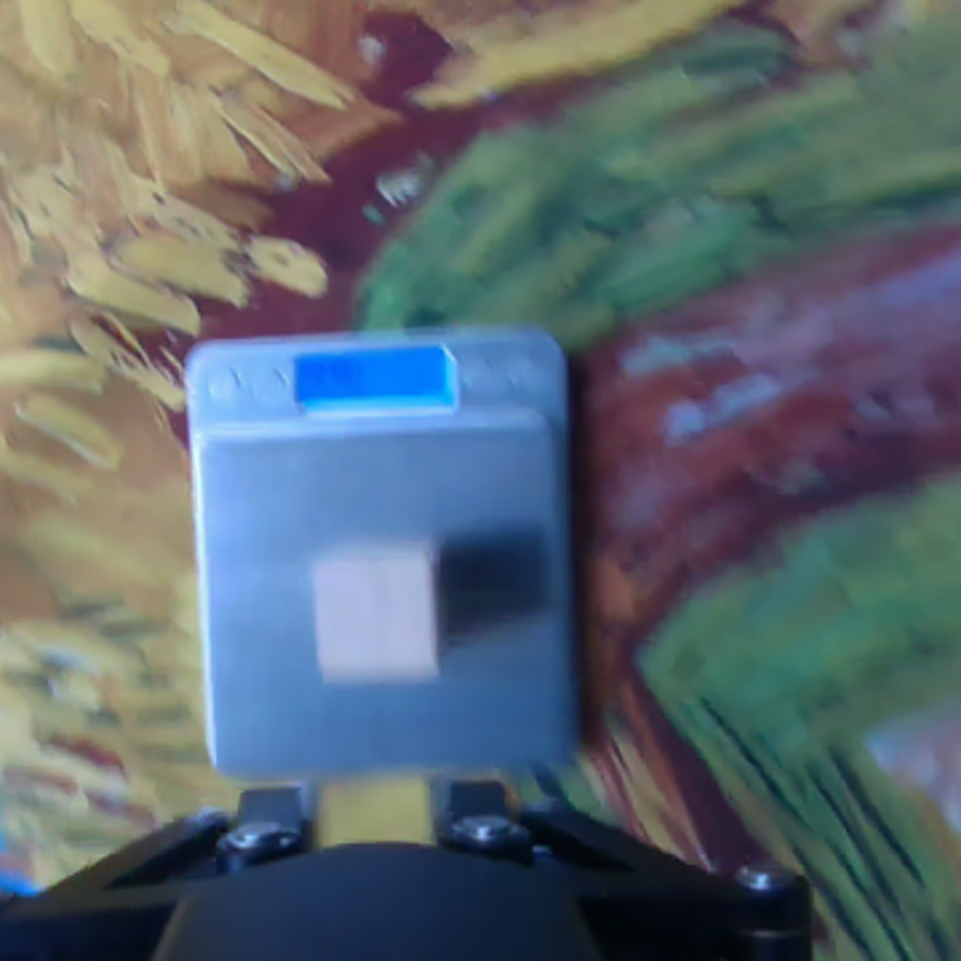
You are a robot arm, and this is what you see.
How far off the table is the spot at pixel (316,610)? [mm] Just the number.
17
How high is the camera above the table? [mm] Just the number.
341
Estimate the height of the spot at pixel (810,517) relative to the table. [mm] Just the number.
0
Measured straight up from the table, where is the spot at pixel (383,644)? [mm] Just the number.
18
